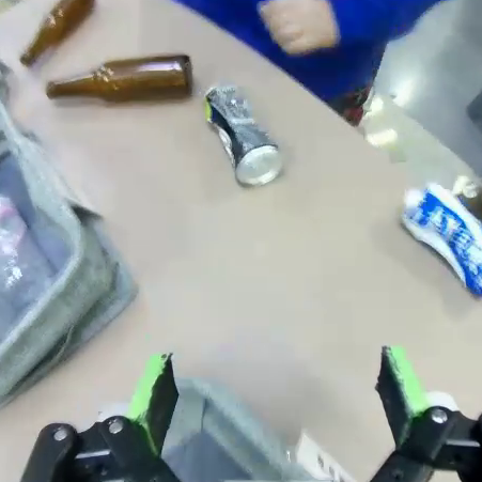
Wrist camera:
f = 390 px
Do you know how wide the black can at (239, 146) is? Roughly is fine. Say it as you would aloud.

four centimetres

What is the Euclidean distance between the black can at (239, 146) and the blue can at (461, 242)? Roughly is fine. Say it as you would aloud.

twenty-four centimetres

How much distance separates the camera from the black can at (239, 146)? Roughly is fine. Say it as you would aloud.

thirty-seven centimetres

